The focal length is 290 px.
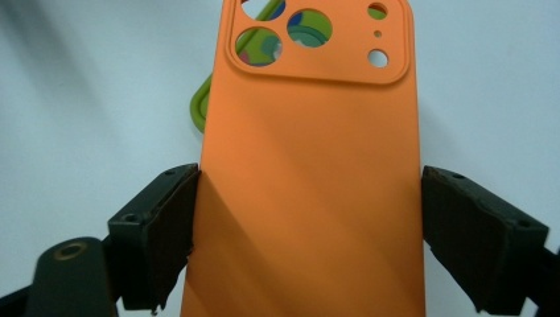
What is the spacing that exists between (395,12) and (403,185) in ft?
0.190

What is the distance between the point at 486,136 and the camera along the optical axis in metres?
0.179

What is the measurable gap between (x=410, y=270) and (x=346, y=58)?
0.220 feet

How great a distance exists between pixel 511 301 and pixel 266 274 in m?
0.058

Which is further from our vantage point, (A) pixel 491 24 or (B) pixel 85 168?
(A) pixel 491 24

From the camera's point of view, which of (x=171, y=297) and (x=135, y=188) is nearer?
(x=171, y=297)

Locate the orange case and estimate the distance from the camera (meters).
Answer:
(311,172), 0.087 meters

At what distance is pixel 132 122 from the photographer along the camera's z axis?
0.182 m

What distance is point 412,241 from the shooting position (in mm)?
84

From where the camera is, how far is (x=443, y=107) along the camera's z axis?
7.28 inches

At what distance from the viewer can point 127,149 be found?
6.96 inches

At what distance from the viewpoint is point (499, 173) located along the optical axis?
17.2 cm

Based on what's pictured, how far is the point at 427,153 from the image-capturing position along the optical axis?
0.176 meters

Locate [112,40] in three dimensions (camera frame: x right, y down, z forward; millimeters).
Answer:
(-117, -84, 200)

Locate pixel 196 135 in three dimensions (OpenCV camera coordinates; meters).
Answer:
(-0.052, -0.015, 0.179)

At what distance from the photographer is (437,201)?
0.080 m

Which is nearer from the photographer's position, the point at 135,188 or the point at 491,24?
the point at 135,188

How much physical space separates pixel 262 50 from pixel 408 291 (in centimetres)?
15.7
